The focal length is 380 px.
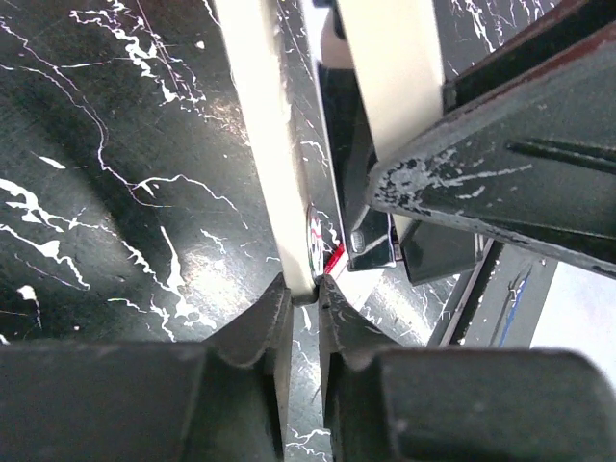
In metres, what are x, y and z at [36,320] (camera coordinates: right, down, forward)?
(-0.123, 0.038, 0.166)

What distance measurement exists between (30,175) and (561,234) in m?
0.20

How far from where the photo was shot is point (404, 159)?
94 millimetres

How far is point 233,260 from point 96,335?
8.0cm

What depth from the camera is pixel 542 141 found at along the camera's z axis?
0.276 feet

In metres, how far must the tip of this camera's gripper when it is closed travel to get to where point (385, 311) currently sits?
0.17

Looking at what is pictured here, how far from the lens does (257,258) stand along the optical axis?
0.23 metres

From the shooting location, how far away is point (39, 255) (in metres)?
0.17

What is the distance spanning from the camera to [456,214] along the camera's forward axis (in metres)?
0.10

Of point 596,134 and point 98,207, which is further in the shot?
point 98,207

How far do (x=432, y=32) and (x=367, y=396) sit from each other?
0.259ft

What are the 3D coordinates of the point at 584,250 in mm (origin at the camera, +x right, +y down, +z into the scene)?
(66, 4, 89)

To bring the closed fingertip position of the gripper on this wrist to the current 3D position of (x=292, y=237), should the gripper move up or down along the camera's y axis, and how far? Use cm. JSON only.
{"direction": "up", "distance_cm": 1.8}

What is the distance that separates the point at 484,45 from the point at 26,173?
1.388ft

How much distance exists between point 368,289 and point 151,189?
0.537 ft

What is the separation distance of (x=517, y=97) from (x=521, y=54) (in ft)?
0.12

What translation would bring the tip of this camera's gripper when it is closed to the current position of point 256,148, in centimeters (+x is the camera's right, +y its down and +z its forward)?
(-1.2, -4.2, -5.0)

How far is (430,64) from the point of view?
0.09 m

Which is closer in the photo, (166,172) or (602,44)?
(602,44)

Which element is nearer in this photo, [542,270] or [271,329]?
[271,329]

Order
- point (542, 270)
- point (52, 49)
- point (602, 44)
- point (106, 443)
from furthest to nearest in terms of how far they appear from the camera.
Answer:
point (542, 270) → point (52, 49) → point (602, 44) → point (106, 443)

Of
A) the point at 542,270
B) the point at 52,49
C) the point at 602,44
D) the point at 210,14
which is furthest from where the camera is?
the point at 542,270

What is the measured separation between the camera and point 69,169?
175 mm

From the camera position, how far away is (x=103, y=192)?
183mm

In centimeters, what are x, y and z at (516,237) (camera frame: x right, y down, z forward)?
(5.3, 0.1, 9.5)

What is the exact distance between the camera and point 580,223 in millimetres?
90

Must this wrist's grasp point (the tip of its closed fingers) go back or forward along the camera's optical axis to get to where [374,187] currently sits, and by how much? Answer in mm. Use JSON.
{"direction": "back", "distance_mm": 50}
